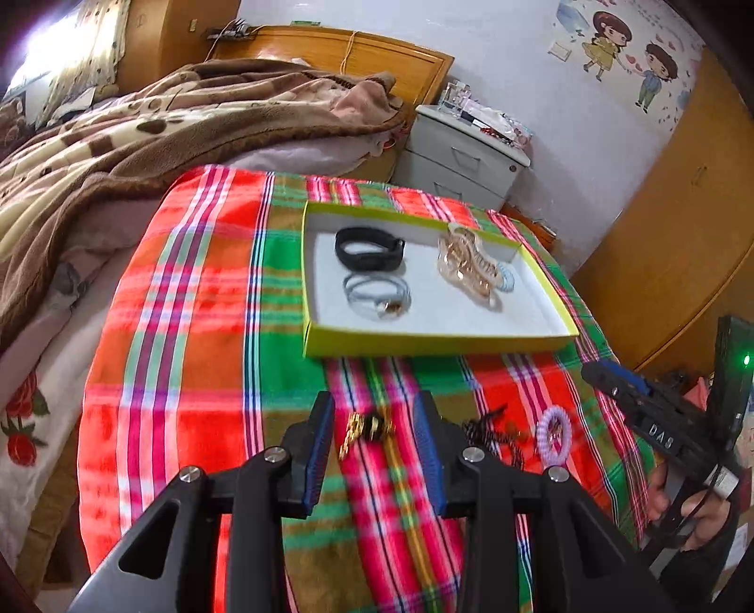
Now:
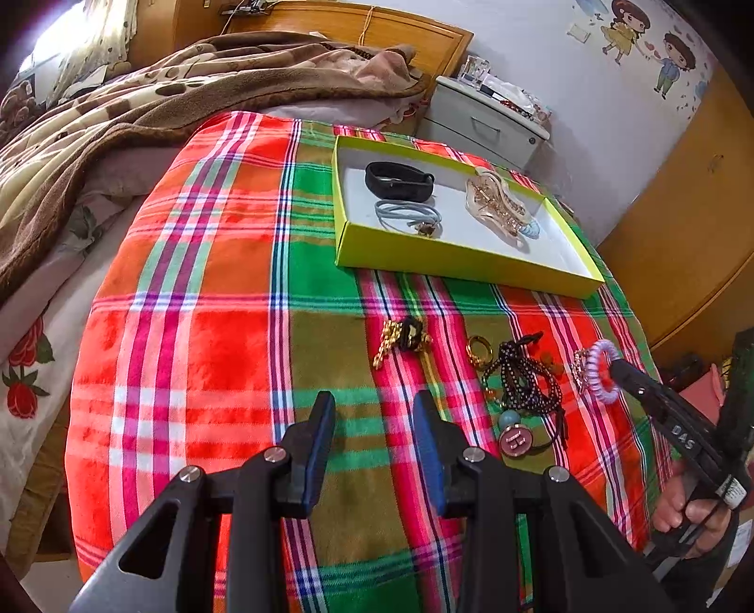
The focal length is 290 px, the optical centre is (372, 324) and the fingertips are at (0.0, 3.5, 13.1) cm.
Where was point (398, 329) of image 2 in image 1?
[361, 423]
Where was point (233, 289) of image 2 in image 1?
[211, 384]
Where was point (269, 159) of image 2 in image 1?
[240, 227]
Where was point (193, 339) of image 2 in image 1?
[180, 437]
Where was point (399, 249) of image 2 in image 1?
[364, 341]
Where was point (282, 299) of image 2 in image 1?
[254, 396]
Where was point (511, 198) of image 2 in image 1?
[484, 256]
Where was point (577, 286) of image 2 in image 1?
[551, 343]
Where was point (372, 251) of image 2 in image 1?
[337, 344]
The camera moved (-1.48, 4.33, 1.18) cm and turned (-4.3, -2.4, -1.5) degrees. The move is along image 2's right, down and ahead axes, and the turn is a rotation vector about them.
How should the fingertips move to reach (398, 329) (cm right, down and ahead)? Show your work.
In image 1: (361, 423)
Lens distortion: small
Corrected for the turn = (361, 423) rotated by (4.3, 2.4, 1.5) degrees = (371, 399)
Disparity in y = 399 - 329 = 70 px
Pixels from centre = 399 - 324 = 75 px
Depth = (focal length · move down - pixels from centre · move ahead) / disparity = (290 · 4.33 - 75 · 1.18) / 70 = (1255.7 - 88.5) / 70 = 1167.2 / 70 = 16.7 cm
Right of the camera = (x - centre x) · depth / focal length = (398 - 372) · 16.7 / 290 = 1.5 cm
Down from the camera = (y - centre y) · depth / focal length = (329 - 324) · 16.7 / 290 = 0.3 cm
Offset = (right, down, depth) - fingertips = (1.5, 0.3, 16.7) - (0.0, 3.5, 13.1) = (1.5, -3.2, 3.6) cm
Is that point where the fingertips would close? no
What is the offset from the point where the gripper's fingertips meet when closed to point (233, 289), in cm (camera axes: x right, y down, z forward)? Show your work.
In image 1: (211, 384)
Lens distortion: too large to triangulate
Estimated depth ≈ 14.9 cm
Right of the camera ≈ -7.8 cm
Down from the camera ≈ -2.0 cm
Offset = (right, down, depth) - fingertips = (-7.8, -2.0, 14.9) - (0.0, 3.5, 13.1) = (-7.8, -5.5, 1.8) cm
Is that point where the fingertips would close? no
